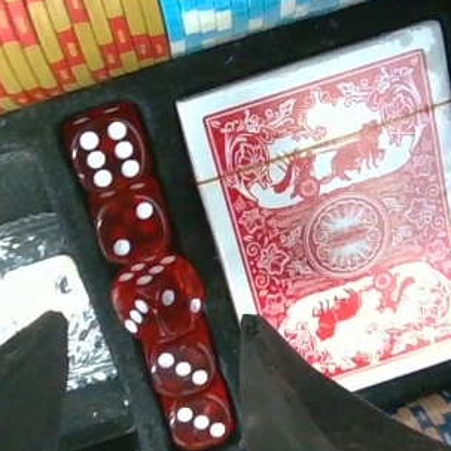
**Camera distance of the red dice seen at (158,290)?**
16.4cm

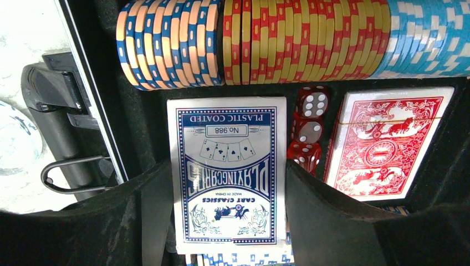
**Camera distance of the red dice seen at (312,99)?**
13.5cm

